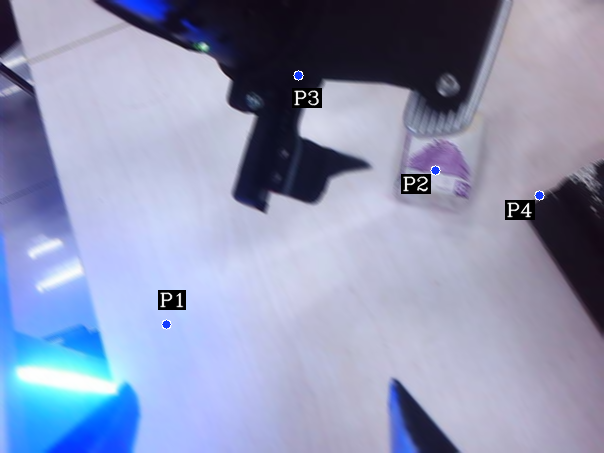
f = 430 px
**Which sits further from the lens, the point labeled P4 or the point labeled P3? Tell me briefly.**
Looks like the point labeled P4.

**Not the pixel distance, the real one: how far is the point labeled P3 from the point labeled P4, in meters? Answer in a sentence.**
It's about 0.236 m.

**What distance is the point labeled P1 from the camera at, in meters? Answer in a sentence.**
It's roughly 0.311 m from the lens.

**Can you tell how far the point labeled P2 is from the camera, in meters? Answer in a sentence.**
It's 0.312 m away.

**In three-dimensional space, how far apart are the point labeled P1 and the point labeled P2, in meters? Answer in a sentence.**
I get 0.224 m.

